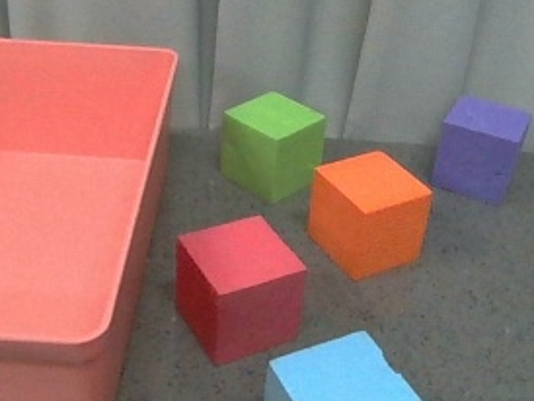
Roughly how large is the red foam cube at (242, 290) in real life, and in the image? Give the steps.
Physical size ≈ 8.0 cm
Edges: (226, 225), (258, 352)
Apparent size = √((258 - 226)² + (352 - 225)²) = 131 px
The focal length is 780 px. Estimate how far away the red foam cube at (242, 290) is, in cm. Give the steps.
Depth = focal length × physical size / apparent size = 780 × 8.0 / 131 = 47.6 cm
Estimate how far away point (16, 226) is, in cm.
57.2
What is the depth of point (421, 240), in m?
0.56
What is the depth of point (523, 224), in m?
0.62
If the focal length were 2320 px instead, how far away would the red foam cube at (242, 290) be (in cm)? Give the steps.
Depth = focal length × physical size / apparent size = 2320 × 8.0 / 131 = 141.7 cm
